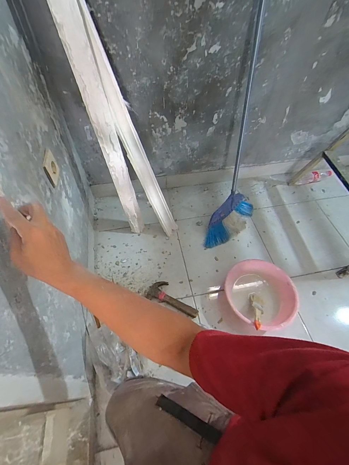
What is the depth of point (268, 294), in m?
0.84
